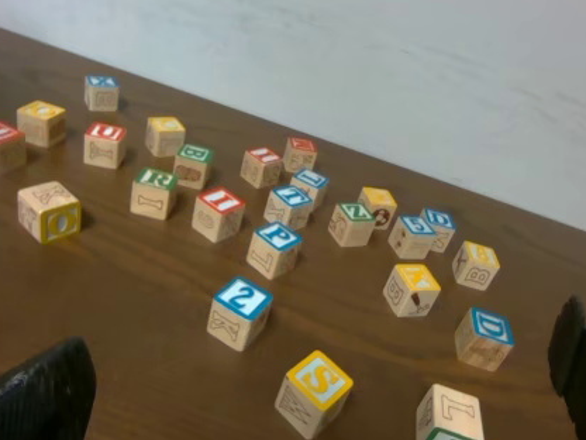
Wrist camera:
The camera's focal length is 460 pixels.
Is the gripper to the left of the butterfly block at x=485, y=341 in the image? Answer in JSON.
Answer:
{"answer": true}
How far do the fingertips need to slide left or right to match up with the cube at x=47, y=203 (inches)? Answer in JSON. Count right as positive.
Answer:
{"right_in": -7.4}
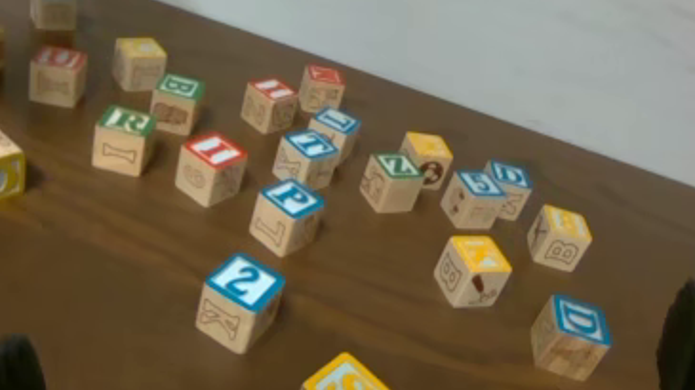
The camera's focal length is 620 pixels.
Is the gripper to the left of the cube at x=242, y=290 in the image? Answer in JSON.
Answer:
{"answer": false}
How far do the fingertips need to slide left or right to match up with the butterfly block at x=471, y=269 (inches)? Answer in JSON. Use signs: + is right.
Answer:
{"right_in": 2.9}
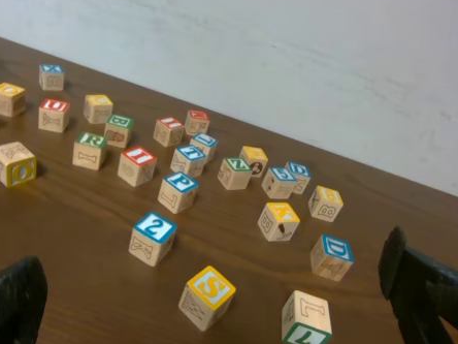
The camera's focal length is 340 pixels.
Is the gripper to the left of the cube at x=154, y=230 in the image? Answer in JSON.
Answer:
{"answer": false}
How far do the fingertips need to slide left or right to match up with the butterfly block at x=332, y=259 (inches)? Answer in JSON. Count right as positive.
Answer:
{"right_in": 4.9}
